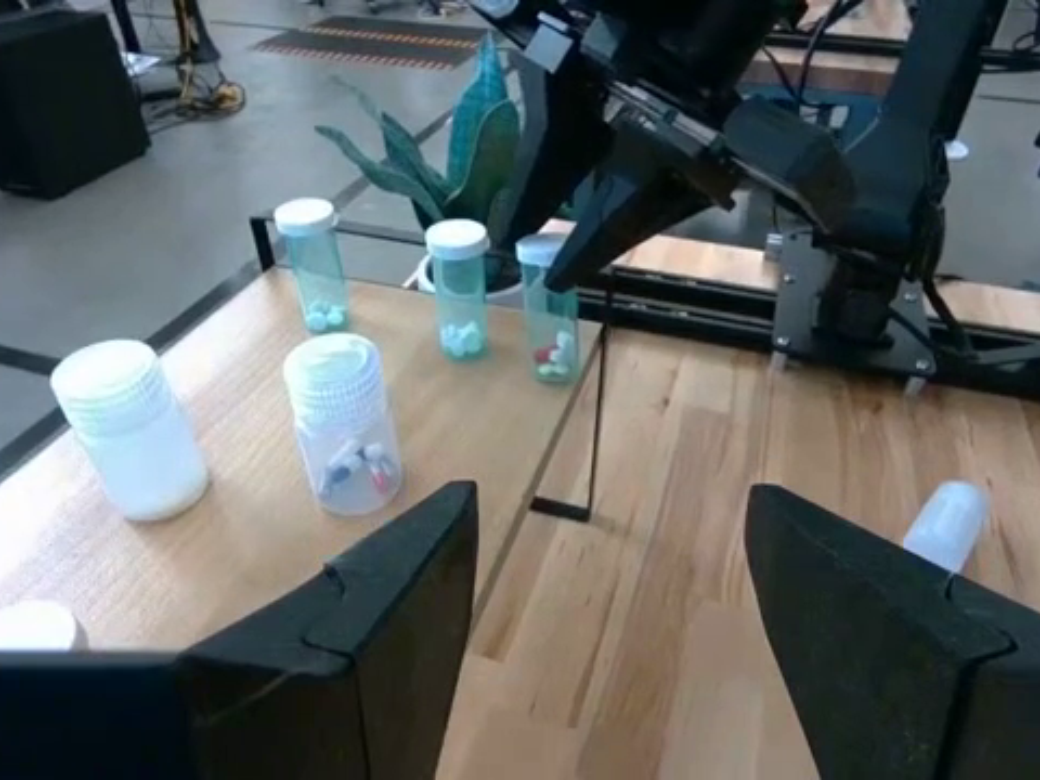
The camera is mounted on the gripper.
distance camera to the white bottle (mm): 235
the white bottle major axis length (mm): 66
